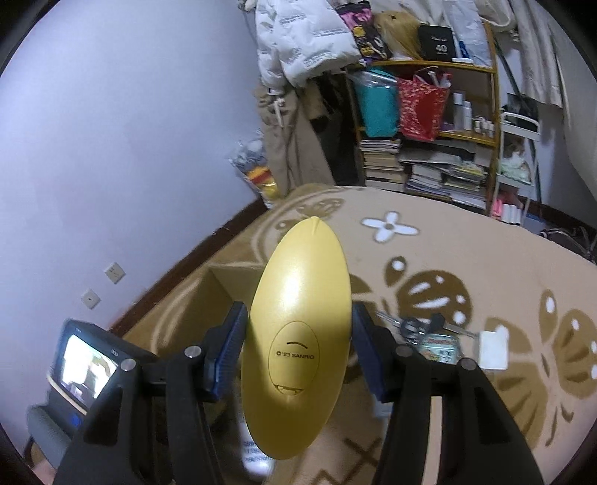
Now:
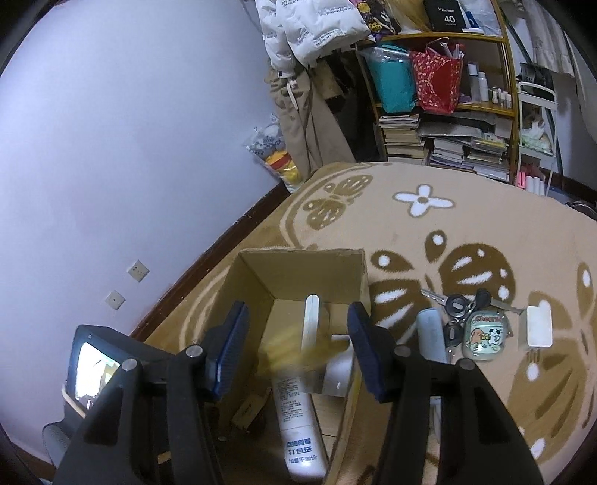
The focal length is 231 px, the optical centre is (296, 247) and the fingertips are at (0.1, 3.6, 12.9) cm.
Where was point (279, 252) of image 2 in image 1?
[247, 268]
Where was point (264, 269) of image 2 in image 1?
[232, 284]
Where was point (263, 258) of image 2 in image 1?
[231, 274]
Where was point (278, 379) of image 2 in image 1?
[238, 384]
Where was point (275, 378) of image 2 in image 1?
[237, 383]
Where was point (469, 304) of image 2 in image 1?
[423, 327]
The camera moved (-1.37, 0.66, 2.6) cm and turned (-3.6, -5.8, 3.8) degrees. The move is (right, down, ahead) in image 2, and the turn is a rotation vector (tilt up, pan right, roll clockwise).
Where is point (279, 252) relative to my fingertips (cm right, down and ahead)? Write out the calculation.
Match in image 1: (247, 268)
Lens distortion: small
With the camera's turn undone = (247, 268) rotated by (3.6, 5.8, -3.8) degrees = (272, 256)
Parallax in x = 272 - 279 = -7 px, too small to triangulate
Depth by eye: about 23.3 cm
Right of the camera = (x - centre x) * depth / focal length = (279 - 296) * 23.3 / 231 = -1.7 cm
Down from the camera = (y - centre y) * depth / focal length = (252 - 247) * 23.3 / 231 = 0.5 cm
From the fingertips = (right, down, depth) - fingertips = (-1.7, 0.5, 23.3) - (0.1, 3.6, 12.9) = (-1.8, -3.1, 10.4) cm
Between the fingers? no
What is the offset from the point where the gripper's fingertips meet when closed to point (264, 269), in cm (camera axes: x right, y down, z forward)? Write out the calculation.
Match in image 1: (232, 284)
Lens distortion: small
With the camera's turn undone = (232, 284) rotated by (3.6, 5.8, -3.8) degrees = (259, 272)
Parallax in x = 259 - 264 = -5 px, too small to triangulate
Depth by eye: about 26.6 cm
Right of the camera = (x - centre x) * depth / focal length = (264 - 296) * 26.6 / 231 = -3.7 cm
Down from the camera = (y - centre y) * depth / focal length = (269 - 247) * 26.6 / 231 = 2.5 cm
From the fingertips = (right, down, depth) - fingertips = (-3.7, 2.5, 26.6) - (0.1, 3.6, 12.9) = (-3.8, -1.1, 13.7) cm
Between the fingers? no
